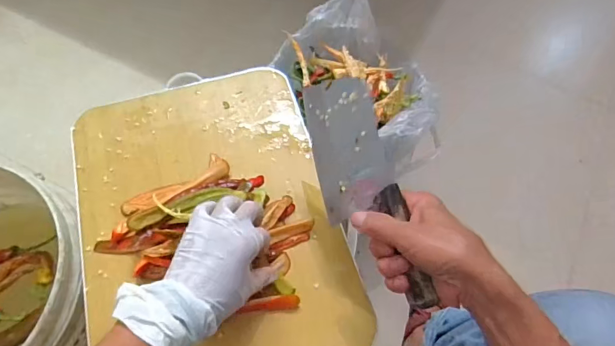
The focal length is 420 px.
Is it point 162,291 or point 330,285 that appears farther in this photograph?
point 330,285

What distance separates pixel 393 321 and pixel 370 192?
458mm

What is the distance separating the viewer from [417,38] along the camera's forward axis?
138.4 centimetres

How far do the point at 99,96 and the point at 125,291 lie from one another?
0.825 meters

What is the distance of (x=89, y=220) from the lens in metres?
0.485

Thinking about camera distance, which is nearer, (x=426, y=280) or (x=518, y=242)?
(x=426, y=280)

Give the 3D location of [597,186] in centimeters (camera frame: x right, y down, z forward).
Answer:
(62.5, 2.9, 89.5)

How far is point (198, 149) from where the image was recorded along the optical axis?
53.5 cm

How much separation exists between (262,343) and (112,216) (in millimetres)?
228

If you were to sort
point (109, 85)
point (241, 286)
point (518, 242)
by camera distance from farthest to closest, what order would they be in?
point (109, 85)
point (518, 242)
point (241, 286)

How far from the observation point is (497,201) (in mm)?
910

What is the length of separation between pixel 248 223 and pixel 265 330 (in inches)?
5.02

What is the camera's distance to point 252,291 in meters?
0.396

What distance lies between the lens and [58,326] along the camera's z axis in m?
0.473

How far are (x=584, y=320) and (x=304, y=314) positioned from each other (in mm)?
260

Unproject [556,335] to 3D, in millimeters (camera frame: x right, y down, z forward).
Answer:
(181, 118, 301)

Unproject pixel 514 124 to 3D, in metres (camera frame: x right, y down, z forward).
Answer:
(0.476, -0.111, 0.956)

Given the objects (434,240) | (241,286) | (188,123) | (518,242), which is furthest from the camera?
(518,242)

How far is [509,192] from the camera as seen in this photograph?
907mm

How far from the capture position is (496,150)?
95.1cm

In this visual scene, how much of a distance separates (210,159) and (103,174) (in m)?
0.131

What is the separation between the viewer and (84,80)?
3.379ft

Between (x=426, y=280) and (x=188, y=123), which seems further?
(x=188, y=123)
